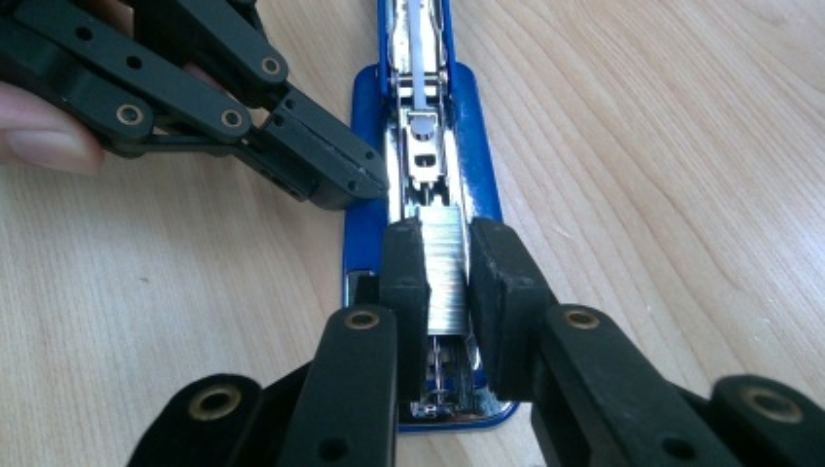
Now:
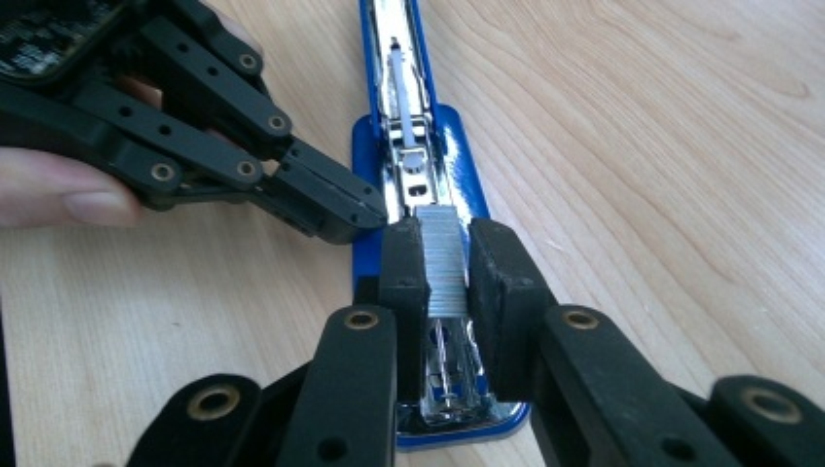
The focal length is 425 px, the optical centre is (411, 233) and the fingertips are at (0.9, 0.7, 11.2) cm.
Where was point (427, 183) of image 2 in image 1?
[436, 153]
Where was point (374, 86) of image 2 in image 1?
[385, 33]
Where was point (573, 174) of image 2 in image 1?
[589, 156]
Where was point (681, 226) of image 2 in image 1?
[696, 225]
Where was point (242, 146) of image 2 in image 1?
[227, 89]
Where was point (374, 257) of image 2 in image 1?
[368, 230]
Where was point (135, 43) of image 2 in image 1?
out of view
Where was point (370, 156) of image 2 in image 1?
[373, 113]
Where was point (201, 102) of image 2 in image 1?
[182, 31]
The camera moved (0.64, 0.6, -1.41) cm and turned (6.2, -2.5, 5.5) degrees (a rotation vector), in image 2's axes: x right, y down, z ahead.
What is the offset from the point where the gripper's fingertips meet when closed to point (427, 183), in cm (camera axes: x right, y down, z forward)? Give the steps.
Match in image 1: (436, 153)
Lens distortion: small
Corrected for the turn = (436, 153) rotated by (-6.2, 2.5, -5.5) degrees = (449, 197)
Shift in x = 449 − 427 = 22 px
Pixels from centre = 449 − 411 = 38 px
Depth = (focal length × move right − pixels from centre × move ahead) / shift = (425 × 0.64 − 38 × (-1.41)) / 22 = (272 − (-53.58)) / 22 = 325.58 / 22 = 14.8 cm
Right of the camera = (x − centre x) × depth / focal length = (427 − 411) × 14.8 / 425 = 0.6 cm
Down from the camera = (y − centre y) × depth / focal length = (183 − 233) × 14.8 / 425 = -1.7 cm
From the fingertips = (right, down, depth) − fingertips = (0.6, -1.7, 14.8) − (0.9, 0.7, 11.2) = (-0.3, -2.4, 3.6) cm
Between the fingers? no
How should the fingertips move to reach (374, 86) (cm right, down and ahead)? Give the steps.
Match in image 1: (385, 33)
Lens distortion: small
Corrected for the turn = (385, 33) rotated by (-6.2, 2.5, -5.5) degrees = (388, 89)
Shift in x = 388 − 374 = 14 px
Pixels from centre = 388 − 411 = -23 px
Depth = (focal length × move right − pixels from centre × move ahead) / shift = (425 × 0.64 − (-23) × (-1.41)) / 14 = (272 − 32.43) / 14 = 239.57 / 14 = 17.1 cm
Right of the camera = (x − centre x) × depth / focal length = (374 − 411) × 17.1 / 425 = -1.5 cm
Down from the camera = (y − centre y) × depth / focal length = (86 − 233) × 17.1 / 425 = -5.9 cm
From the fingertips = (right, down, depth) − fingertips = (-1.5, -5.9, 17.1) − (0.9, 0.7, 11.2) = (-2.4, -6.6, 5.9) cm
Between the fingers? no
